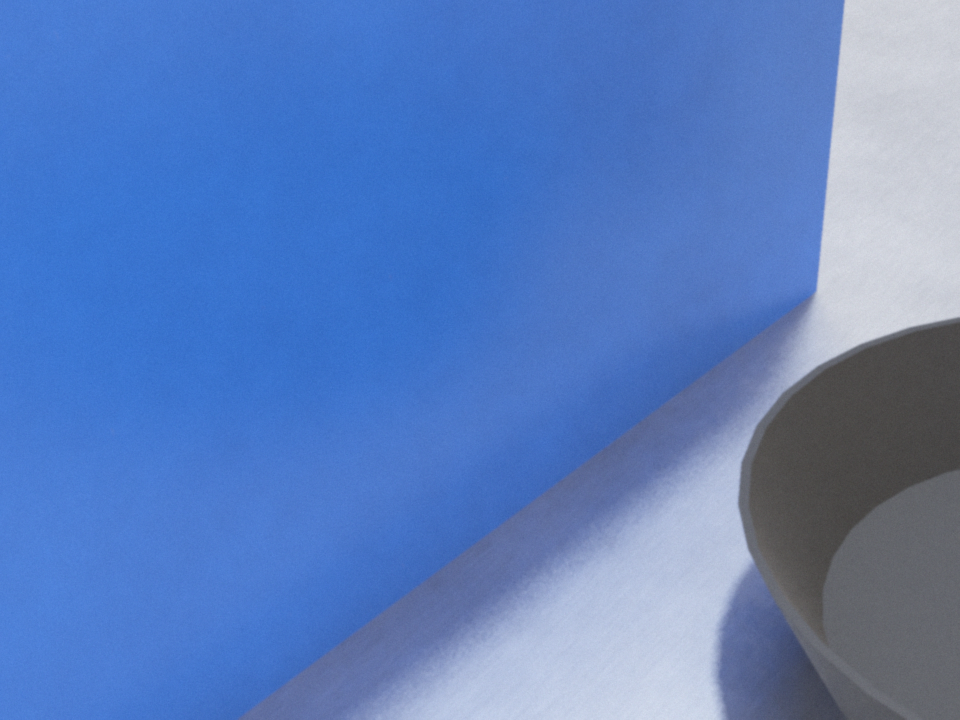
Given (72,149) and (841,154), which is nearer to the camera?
(72,149)

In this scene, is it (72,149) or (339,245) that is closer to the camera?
(72,149)

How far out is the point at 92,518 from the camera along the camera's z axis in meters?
0.415

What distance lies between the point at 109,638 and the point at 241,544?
45mm

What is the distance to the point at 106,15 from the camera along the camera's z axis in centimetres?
37.0

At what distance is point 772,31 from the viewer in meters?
0.597

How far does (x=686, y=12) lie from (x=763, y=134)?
0.262 ft

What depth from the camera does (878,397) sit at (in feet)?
1.855

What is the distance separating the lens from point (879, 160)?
797 millimetres

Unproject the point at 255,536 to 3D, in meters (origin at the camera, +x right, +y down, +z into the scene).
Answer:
(-0.059, 0.047, 0.465)

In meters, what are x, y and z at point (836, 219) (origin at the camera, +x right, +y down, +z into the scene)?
(0.151, -0.060, 0.746)

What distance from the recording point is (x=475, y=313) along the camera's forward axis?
20.15 inches

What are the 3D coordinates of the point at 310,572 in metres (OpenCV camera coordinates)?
(-0.047, 0.059, 0.489)

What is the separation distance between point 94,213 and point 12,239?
0.072 feet

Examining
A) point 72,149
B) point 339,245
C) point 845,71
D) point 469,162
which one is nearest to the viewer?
point 72,149

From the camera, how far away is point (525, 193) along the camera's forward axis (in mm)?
512

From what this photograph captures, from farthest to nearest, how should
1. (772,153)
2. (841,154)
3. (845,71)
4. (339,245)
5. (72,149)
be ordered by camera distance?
(845,71) → (841,154) → (772,153) → (339,245) → (72,149)

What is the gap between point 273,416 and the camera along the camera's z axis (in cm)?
45.5

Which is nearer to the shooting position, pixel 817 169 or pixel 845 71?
pixel 817 169

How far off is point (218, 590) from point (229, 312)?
79 mm

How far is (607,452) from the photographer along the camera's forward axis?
59.6 centimetres

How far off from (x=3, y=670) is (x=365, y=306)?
13.3 cm

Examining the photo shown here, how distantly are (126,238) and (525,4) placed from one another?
146 mm
